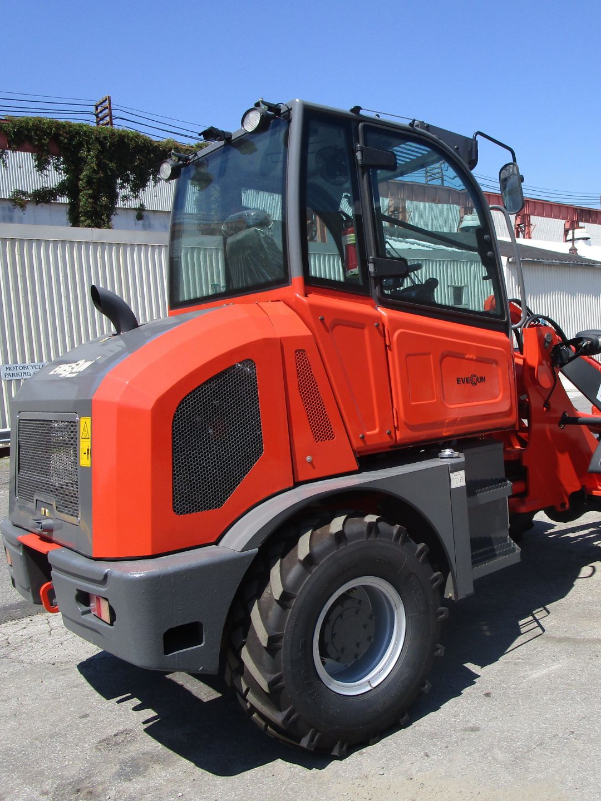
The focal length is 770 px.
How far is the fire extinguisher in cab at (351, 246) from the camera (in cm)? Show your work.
Opposite edges: (347, 221), (352, 277)
Physical size ≈ 27.1 cm
Apparent size = sqrt((352 - 347)^2 + (277 - 221)^2) = 56 px
Distance = focal length * physical size / apparent size = 770 * 27.1 / 56 = 372.6 cm
